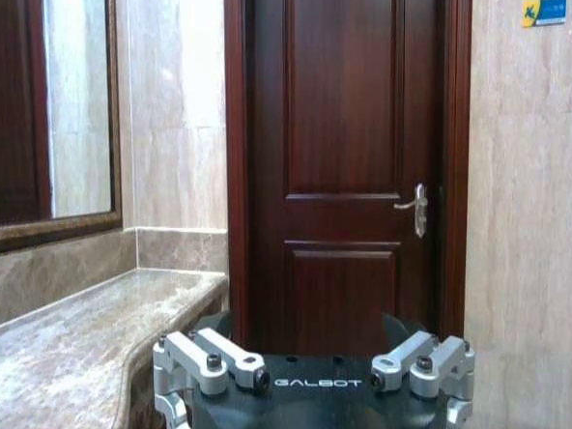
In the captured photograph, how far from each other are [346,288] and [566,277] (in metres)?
0.716

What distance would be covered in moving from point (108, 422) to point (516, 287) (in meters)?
1.168

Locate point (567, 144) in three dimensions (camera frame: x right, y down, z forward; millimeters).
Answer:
(908, -169, 977)

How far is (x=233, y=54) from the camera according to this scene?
3.672 feet

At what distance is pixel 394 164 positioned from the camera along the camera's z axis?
115.3cm

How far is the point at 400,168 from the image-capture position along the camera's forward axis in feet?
3.773

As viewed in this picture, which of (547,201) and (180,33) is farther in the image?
(180,33)

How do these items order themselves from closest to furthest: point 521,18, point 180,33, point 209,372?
point 209,372 < point 521,18 < point 180,33

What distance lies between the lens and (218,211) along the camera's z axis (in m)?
1.159

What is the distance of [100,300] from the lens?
872 millimetres

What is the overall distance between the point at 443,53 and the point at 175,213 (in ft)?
3.452

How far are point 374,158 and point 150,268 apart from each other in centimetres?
90.1

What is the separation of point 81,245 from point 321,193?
0.806 m

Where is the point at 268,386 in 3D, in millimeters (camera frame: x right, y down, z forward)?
(-7, 51, 124)

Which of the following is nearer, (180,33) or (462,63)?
(462,63)

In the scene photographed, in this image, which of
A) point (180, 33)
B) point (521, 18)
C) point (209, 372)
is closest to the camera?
point (209, 372)

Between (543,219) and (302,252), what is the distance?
2.671 ft

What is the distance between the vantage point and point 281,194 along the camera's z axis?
122.3 cm

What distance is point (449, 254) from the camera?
1023 mm

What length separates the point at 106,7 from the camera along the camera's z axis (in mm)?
1082

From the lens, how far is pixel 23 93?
44.35 inches

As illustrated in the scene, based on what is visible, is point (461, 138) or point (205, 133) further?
point (205, 133)

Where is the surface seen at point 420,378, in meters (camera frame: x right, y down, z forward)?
(0.052, 0.047, 0.118)
